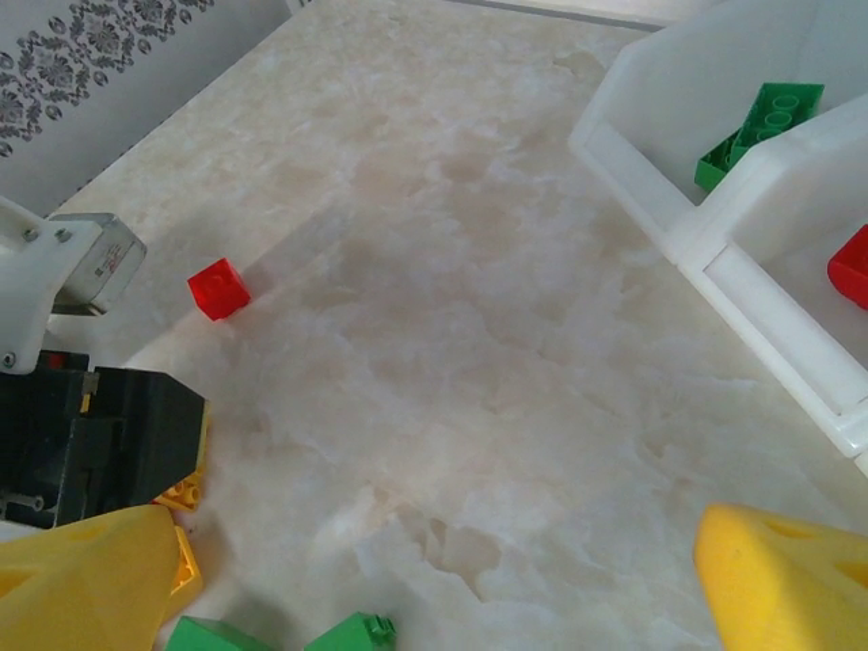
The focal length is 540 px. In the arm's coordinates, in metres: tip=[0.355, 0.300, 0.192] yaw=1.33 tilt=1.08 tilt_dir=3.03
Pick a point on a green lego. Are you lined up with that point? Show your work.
Green lego: at (347, 634)
Going straight down, the gripper lands at: (533, 636)
Offset right in the picture: about -0.075 m
Offset up in the picture: about 0.000 m
Picture right, in the arm's axes = (cos(yaw), sin(yaw)) = (cos(1.33), sin(1.33)) = (0.238, 0.971)
Picture up, in the arm's axes = (-sin(yaw), cos(yaw)) = (-0.971, 0.238)
Move = offset right * picture right + offset up * picture up = -0.075 * (0.238, 0.971) + 0.000 * (-0.971, 0.238) = (-0.018, -0.073) m
New position = tip + move = (0.355, 0.300) + (-0.018, -0.073) = (0.337, 0.227) m
Distance to move = sqrt((-0.018)^2 + (-0.073)^2) = 0.075 m
Lined up (within 0.02 m)? 0.075 >= 0.02, so no
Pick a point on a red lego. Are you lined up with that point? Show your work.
Red lego: at (221, 294)
Going straight down, the gripper lands at: (533, 636)
Offset right in the picture: about -0.188 m
Offset up in the picture: about 0.208 m
Picture right, in the arm's axes = (cos(yaw), sin(yaw)) = (cos(1.33), sin(1.33)) = (0.238, 0.971)
Picture up, in the arm's axes = (-sin(yaw), cos(yaw)) = (-0.971, 0.238)
Move = offset right * picture right + offset up * picture up = -0.188 * (0.238, 0.971) + 0.208 * (-0.971, 0.238) = (-0.247, -0.133) m
New position = tip + move = (0.355, 0.300) + (-0.247, -0.133) = (0.108, 0.167) m
Distance to move = sqrt((-0.247)^2 + (-0.133)^2) = 0.281 m
Lined up (within 0.02 m)? 0.281 >= 0.02, so no
